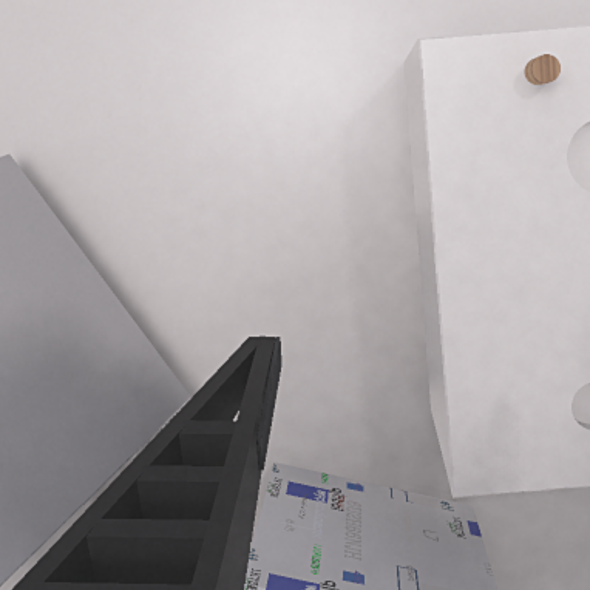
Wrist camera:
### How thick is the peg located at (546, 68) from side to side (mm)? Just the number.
6

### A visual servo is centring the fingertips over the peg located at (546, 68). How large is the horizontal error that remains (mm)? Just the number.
51

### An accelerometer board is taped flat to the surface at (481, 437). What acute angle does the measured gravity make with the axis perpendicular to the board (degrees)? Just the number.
0

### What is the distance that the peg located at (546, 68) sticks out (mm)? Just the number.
9

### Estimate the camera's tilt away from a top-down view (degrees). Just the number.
11

